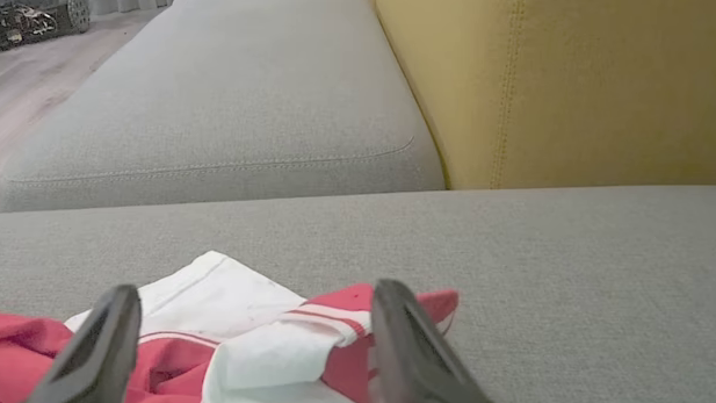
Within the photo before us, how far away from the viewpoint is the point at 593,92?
579 mm

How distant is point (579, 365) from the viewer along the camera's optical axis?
0.30m

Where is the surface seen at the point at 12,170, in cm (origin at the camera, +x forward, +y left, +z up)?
(66.0, 43.2, 4.3)

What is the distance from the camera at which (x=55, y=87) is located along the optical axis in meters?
2.20

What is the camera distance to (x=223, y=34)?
3.445 feet

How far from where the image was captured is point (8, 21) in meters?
2.93

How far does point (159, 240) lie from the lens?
420mm

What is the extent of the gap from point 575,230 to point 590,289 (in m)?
0.07

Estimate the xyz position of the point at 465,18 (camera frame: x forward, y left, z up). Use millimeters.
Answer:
(638, -107, 187)

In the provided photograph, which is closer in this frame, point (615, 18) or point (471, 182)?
point (615, 18)

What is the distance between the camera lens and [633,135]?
60.0 centimetres

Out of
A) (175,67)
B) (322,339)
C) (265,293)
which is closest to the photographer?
(322,339)

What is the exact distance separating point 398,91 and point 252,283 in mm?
523

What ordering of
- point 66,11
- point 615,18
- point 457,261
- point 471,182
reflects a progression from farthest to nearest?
1. point 66,11
2. point 471,182
3. point 615,18
4. point 457,261

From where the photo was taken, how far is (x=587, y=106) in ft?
1.92

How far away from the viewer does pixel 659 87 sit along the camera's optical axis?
0.58m

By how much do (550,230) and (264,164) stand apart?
337 millimetres

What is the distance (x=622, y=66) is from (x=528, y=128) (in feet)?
0.30

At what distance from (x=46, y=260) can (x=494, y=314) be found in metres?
0.32

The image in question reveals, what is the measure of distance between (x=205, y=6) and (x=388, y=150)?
843 millimetres

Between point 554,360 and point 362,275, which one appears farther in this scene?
point 362,275

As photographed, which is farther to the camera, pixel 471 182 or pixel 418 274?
pixel 471 182

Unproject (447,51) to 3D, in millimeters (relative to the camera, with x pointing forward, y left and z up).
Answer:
(713, -99, 172)
